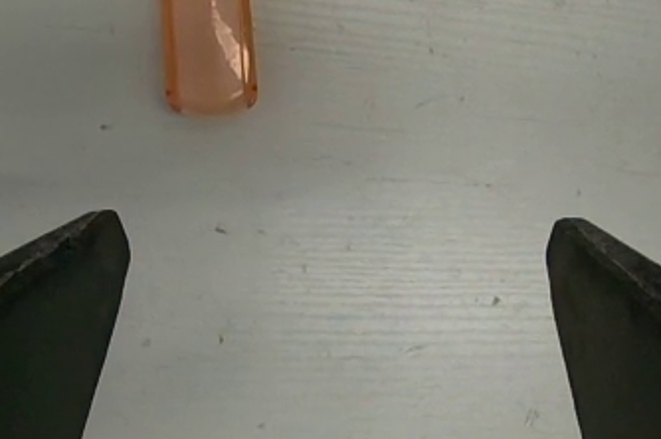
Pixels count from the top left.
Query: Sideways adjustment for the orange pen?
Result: left: 4.0cm
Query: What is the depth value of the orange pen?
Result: around 22.3cm
